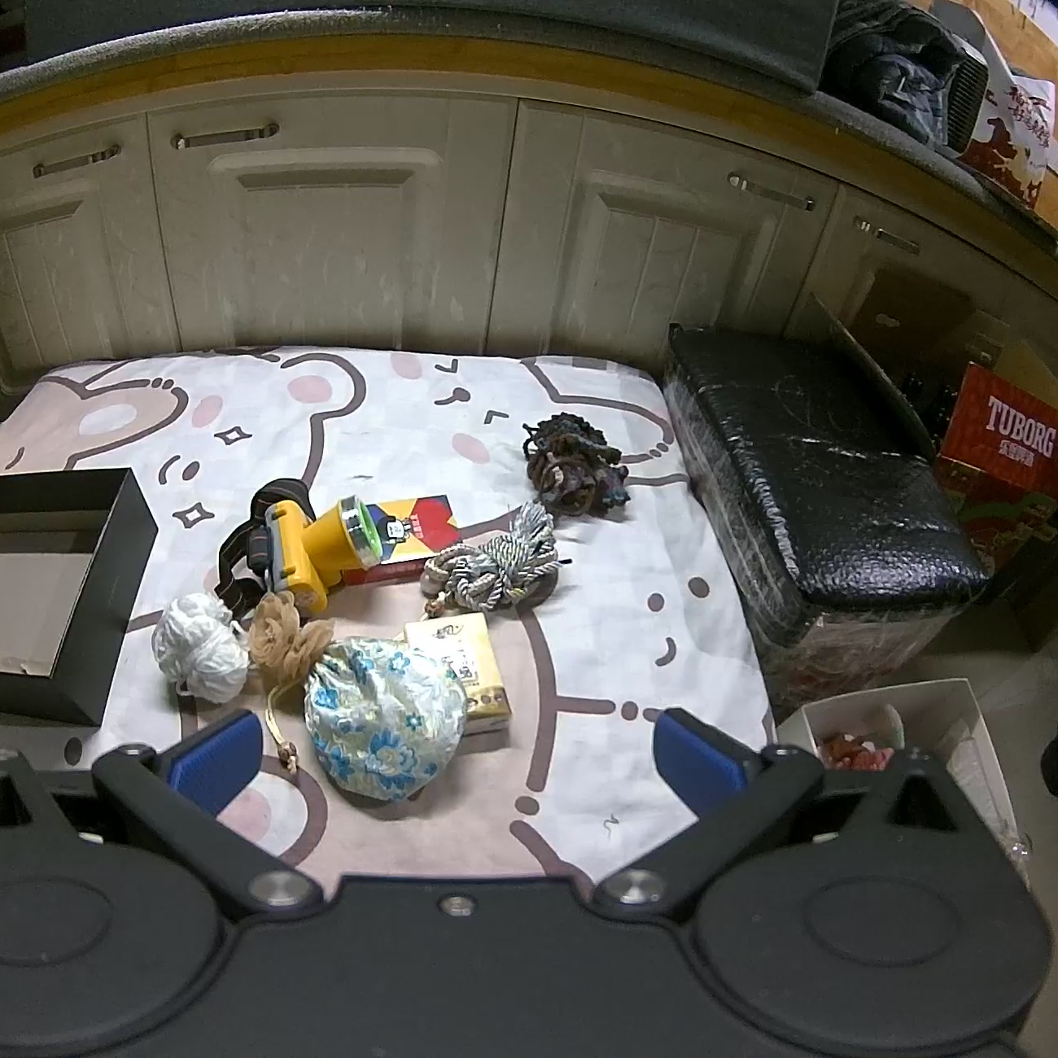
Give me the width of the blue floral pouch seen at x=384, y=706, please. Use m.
approx. 0.095 m
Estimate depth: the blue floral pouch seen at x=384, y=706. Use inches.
approx. 13.1 in
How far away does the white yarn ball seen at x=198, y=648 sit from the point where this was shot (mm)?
approx. 340 mm
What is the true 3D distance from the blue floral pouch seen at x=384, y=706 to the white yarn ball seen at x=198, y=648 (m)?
approx. 0.119 m
